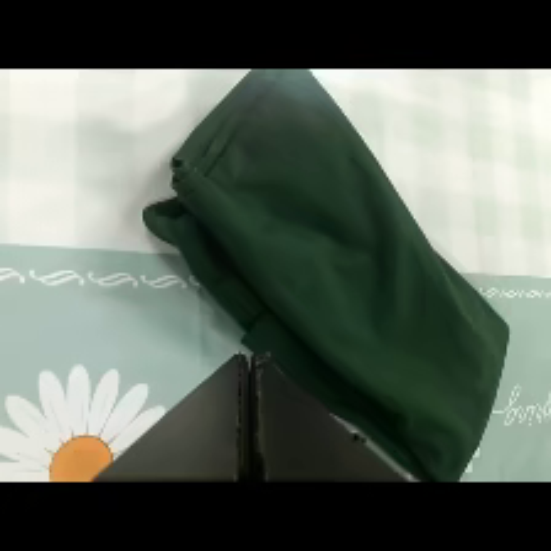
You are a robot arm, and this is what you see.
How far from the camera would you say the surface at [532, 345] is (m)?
0.587
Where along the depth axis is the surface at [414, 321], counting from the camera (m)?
0.468
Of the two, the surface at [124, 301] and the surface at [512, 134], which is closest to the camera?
surface at [124, 301]
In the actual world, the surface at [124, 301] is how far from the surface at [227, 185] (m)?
0.105
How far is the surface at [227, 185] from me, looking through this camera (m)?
0.401
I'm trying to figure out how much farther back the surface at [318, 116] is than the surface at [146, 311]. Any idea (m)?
0.071
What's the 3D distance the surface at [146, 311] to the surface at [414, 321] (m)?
0.217
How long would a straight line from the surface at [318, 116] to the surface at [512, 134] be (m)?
0.273
